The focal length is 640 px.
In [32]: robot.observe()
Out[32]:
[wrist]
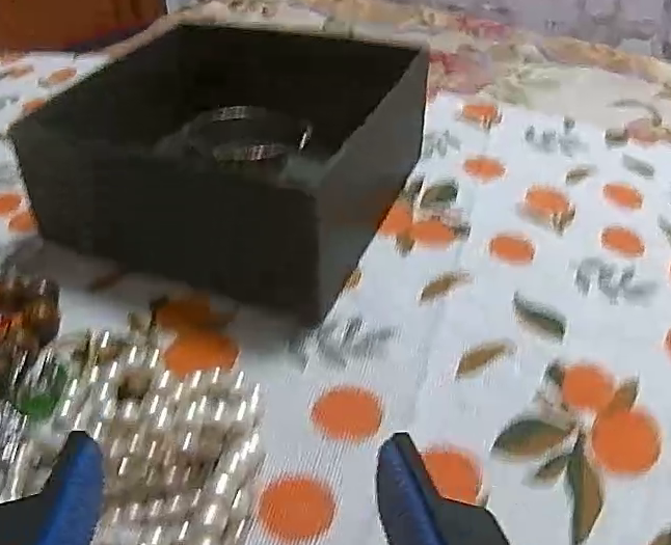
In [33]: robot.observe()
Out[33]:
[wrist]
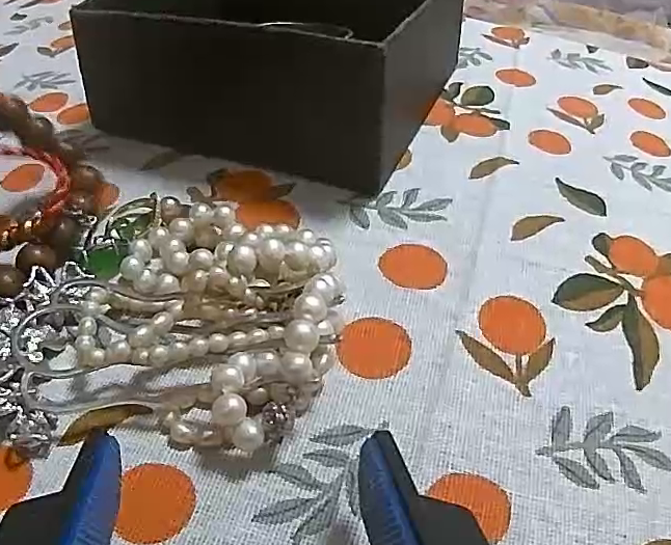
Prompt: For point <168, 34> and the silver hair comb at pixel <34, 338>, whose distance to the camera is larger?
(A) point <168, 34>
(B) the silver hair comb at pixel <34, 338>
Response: A

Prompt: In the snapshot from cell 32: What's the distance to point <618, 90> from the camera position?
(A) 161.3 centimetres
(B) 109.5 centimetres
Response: B

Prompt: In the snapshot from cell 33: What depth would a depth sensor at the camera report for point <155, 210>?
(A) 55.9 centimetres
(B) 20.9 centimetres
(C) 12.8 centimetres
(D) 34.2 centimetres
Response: B

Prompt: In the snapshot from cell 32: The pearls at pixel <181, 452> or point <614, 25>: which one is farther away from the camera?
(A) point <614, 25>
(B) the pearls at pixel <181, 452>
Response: A

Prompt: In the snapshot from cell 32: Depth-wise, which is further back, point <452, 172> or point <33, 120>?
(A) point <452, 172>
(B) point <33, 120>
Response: A

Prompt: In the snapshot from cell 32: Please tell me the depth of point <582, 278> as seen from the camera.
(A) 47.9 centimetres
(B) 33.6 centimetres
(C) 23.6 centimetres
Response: C

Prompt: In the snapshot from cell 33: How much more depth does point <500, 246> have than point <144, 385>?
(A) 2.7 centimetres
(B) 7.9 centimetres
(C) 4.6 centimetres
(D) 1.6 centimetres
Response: C

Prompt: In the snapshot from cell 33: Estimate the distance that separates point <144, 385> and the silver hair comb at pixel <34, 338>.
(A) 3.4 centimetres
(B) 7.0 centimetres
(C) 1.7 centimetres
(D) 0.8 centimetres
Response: A

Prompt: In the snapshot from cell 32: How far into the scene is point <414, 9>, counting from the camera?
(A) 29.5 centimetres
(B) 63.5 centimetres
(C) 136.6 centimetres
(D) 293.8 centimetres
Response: C

